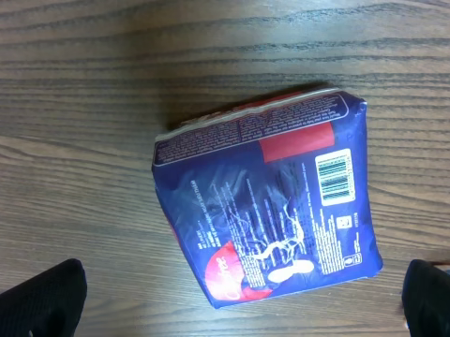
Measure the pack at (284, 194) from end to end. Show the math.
Actual size ≈ 11.4 cm
Opposite edges: (168, 219), (366, 178)
Size in the image = sqrt((366 - 168)^2 + (219 - 178)^2) = 202 px
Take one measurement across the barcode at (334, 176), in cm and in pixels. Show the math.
Actual size ≈ 1.9 cm
Opposite edges: (319, 179), (353, 174)
Size in the image = sqrt((353 - 319)^2 + (179 - 174)^2) = 34 px
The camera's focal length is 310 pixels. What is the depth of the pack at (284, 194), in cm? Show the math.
Depth = focal length * actual size / size in the image = 310 * 11.4 / 202 = 17.5 cm
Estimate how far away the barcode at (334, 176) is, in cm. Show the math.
Depth = focal length * actual size / size in the image = 310 * 1.9 / 34 = 17.3 cm
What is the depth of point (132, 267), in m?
0.273
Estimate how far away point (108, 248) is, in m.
0.262
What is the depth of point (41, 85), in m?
0.197
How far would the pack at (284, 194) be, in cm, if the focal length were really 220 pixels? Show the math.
Depth = focal length * actual size / size in the image = 220 * 11.4 / 202 = 12.4 cm
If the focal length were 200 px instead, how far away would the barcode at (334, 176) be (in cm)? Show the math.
Depth = focal length * actual size / size in the image = 200 * 1.9 / 34 = 11.2 cm
